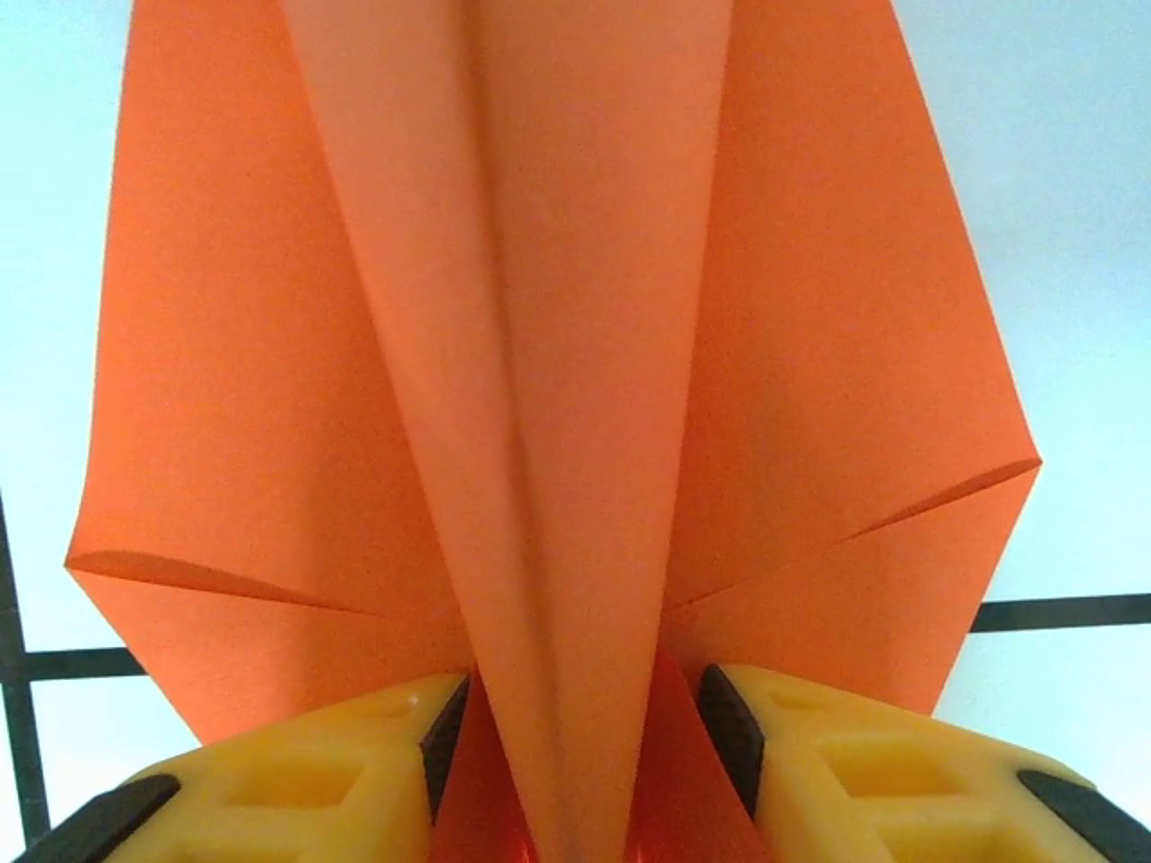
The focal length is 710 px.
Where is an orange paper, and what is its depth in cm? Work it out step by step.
Position in the image: (382, 448)
Edge pixels: (92, 431), (1026, 431)
Span in pixels = 1026 − 92 = 934 px
Real span ≈ 11.5 cm
Depth = focal length × real span ÷ span in pixels = 710 × 11.5 ÷ 934 = 8.7 cm
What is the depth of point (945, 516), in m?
0.087
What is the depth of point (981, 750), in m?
0.066
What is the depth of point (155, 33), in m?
0.080
